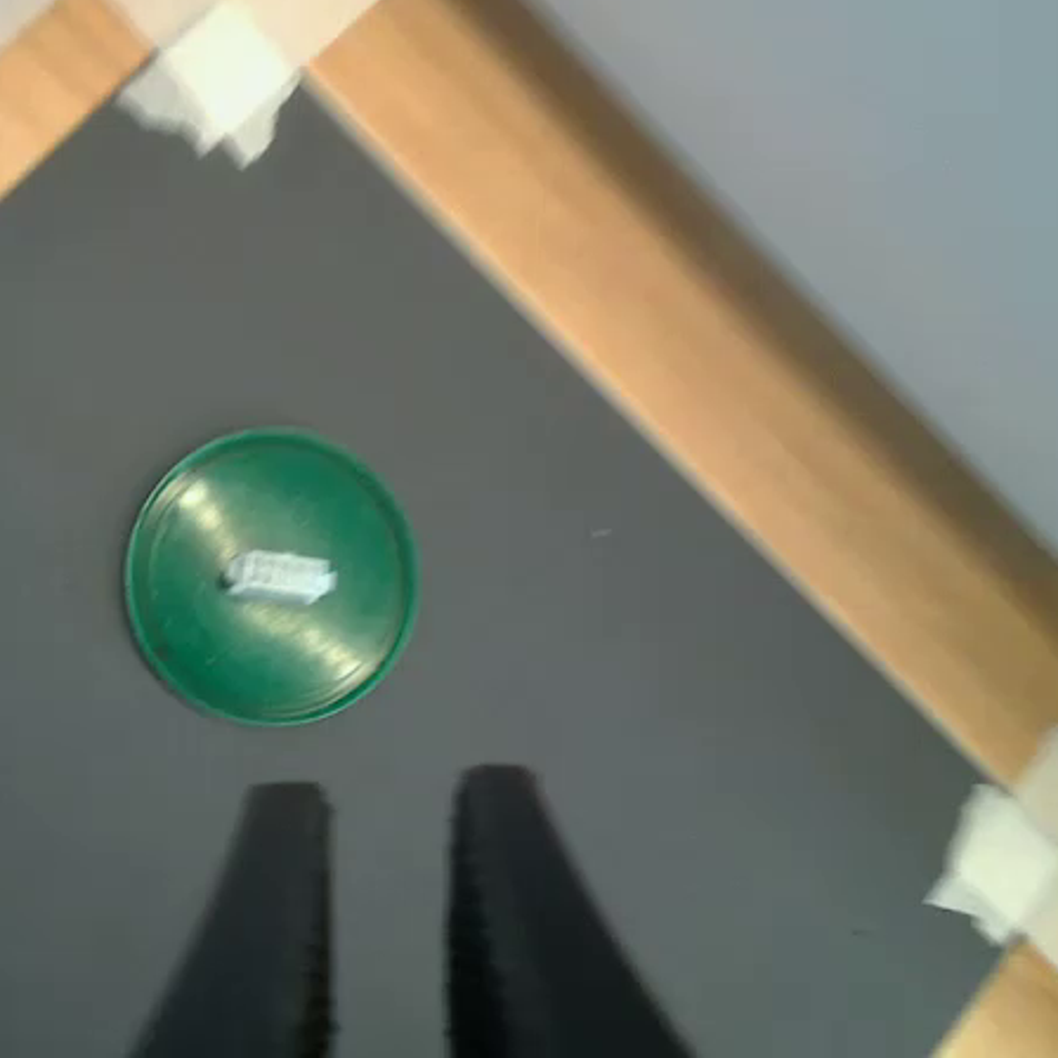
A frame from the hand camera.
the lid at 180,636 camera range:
404 millimetres
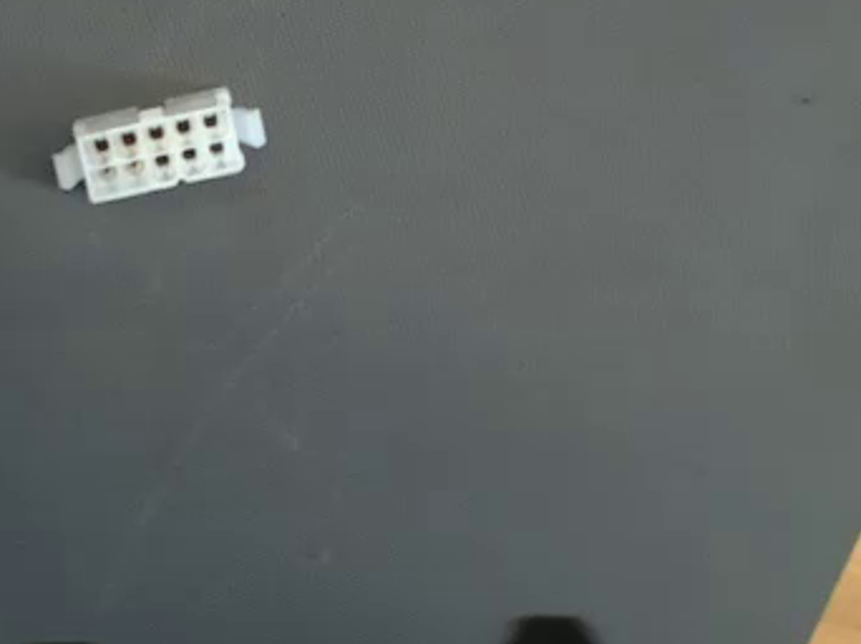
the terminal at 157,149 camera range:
225 millimetres
